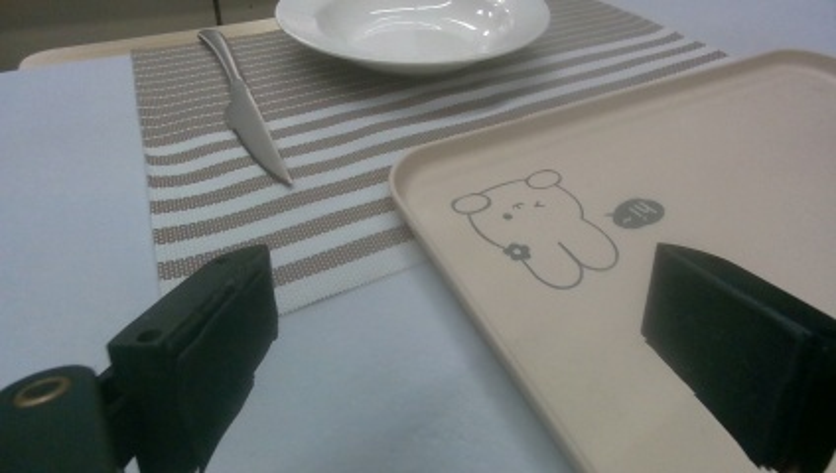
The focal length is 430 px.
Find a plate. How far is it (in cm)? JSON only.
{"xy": [405, 36], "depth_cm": 35.8}
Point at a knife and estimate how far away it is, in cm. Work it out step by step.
Location: (245, 121)
Endpoints: (226, 117), (254, 103)
Size in the image = √((254 - 226)² + (117 - 103)²) = 31 px
Physical size ≈ 2.1 cm
Distance = focal length × physical size / size in the image = 430 × 2.1 / 31 = 29.1 cm
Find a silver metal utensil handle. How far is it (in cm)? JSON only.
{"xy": [209, 36], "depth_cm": 35.6}
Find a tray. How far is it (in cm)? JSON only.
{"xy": [689, 162], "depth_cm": 25.2}
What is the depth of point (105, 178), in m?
0.232
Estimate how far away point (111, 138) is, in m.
0.257
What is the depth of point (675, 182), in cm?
23.9
